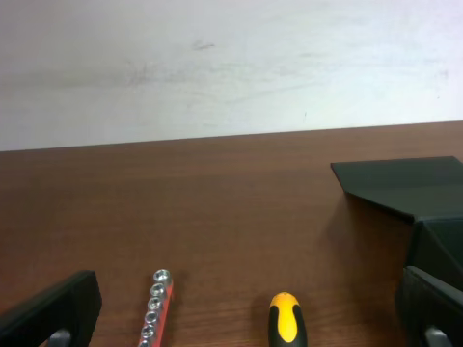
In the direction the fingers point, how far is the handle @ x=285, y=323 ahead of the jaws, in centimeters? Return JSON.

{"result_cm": 9.0}

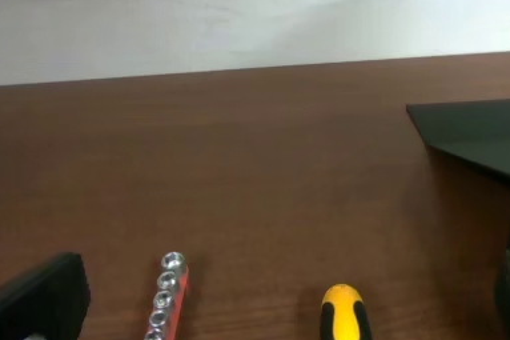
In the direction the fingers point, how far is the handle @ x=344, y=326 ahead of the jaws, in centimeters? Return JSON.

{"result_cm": 9.0}

